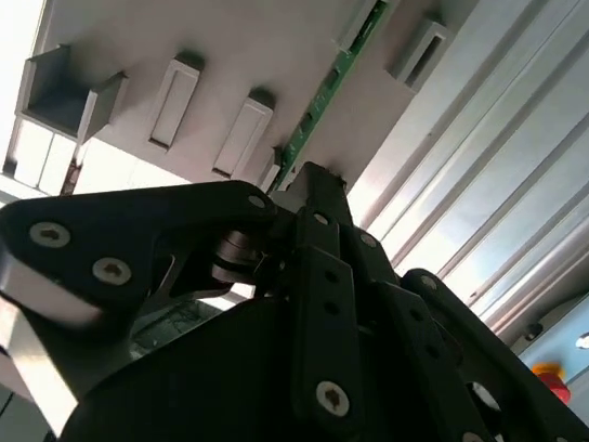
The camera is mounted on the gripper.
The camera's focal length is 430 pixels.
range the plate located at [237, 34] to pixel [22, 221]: 197 mm
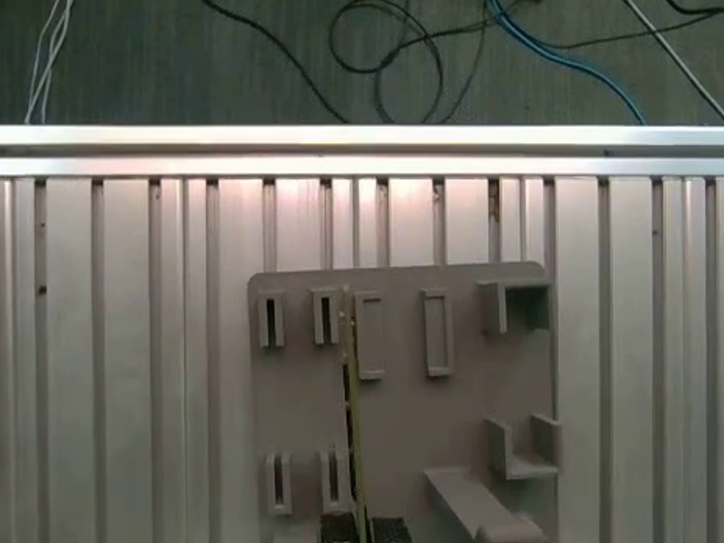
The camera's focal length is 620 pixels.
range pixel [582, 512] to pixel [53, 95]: 1243 mm
